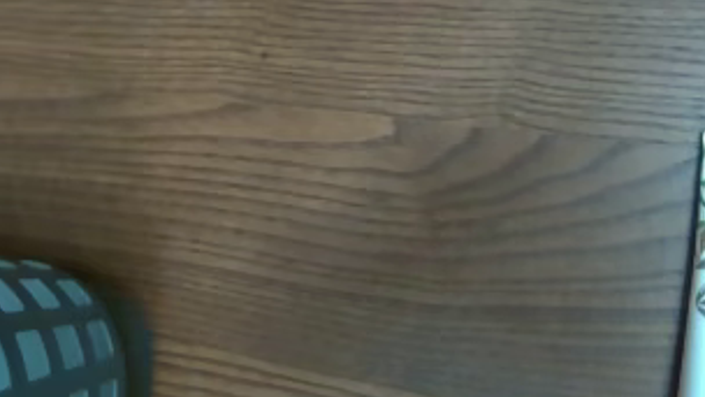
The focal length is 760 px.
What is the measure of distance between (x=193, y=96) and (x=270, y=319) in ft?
0.386

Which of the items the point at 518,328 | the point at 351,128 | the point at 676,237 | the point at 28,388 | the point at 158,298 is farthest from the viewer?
the point at 158,298

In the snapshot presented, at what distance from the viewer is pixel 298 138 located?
1.184 feet

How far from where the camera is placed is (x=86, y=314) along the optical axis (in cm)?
33.2

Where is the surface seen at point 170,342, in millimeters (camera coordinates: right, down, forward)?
(-92, 73, 384)

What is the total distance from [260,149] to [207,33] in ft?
0.217

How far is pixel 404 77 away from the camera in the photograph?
1.126 ft

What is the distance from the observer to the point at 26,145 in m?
0.416

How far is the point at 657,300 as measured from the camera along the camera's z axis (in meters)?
0.306

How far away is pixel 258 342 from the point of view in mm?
367

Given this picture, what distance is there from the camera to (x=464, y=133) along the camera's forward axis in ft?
1.094

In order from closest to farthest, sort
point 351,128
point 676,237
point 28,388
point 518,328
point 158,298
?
point 28,388 < point 676,237 < point 518,328 < point 351,128 < point 158,298

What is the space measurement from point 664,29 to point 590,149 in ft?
0.188

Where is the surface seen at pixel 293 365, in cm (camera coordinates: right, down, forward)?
(-2.8, 7.9, 36.0)

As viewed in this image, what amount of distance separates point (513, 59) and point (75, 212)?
24.1 cm

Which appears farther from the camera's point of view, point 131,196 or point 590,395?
point 131,196

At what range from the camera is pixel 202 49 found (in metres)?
0.379

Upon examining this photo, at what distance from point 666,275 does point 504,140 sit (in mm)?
87

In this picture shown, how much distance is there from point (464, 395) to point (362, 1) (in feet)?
0.607

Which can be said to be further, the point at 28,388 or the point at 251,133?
the point at 251,133

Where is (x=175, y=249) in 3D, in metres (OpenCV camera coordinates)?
(-0.089, 0.026, 0.383)

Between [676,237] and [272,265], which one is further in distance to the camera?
[272,265]

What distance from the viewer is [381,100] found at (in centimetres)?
34.7
